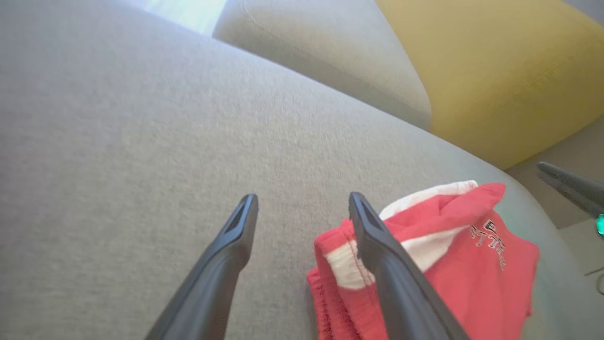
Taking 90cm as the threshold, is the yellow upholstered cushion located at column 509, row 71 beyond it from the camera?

no

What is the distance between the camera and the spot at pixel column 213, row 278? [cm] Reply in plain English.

Relative to the camera, the spot at pixel column 213, row 278 sits at a depth of 7.4cm.

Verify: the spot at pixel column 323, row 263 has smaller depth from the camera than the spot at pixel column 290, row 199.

yes

